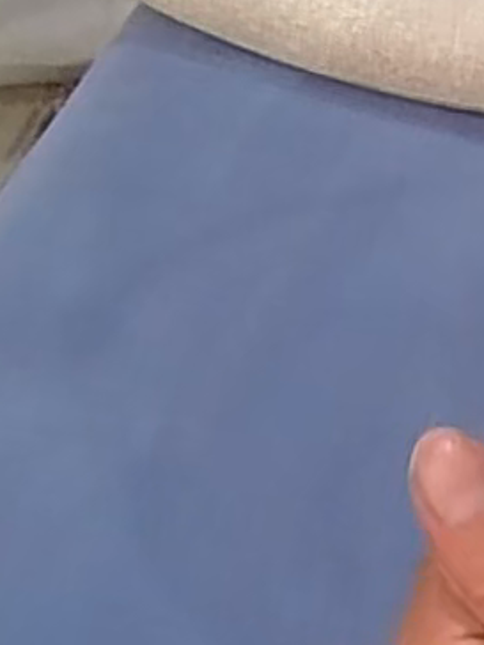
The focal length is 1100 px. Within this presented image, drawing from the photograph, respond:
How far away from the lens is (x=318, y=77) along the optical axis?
0.62m

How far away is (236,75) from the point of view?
24.77 inches

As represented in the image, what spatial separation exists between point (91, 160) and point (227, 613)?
265mm

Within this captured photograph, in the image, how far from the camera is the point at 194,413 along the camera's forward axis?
0.47 metres

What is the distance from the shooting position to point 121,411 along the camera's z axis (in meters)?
0.47

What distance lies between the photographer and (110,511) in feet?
1.42

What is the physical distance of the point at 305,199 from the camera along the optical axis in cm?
56.6

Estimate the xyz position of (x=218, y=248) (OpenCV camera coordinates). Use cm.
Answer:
(-1.1, -3.6, 54.0)

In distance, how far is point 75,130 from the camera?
1.950 feet

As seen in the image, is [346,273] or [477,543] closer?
[477,543]

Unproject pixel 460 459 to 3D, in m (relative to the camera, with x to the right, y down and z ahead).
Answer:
(0.044, 0.027, 0.220)

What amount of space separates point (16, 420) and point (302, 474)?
116 mm

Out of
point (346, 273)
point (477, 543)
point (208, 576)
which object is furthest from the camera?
point (346, 273)

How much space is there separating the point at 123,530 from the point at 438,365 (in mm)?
158

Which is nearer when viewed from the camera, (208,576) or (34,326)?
(208,576)

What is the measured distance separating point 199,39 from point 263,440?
11.08 inches

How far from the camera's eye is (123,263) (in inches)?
20.77

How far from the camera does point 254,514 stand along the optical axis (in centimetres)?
43.7

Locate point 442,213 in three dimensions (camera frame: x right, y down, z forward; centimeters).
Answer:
(10.3, -5.6, 55.6)

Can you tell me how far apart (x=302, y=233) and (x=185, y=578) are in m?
0.20

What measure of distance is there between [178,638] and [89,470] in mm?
78

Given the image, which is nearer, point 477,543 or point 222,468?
point 477,543

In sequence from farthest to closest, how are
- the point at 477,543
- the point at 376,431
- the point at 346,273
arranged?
the point at 346,273 > the point at 376,431 > the point at 477,543
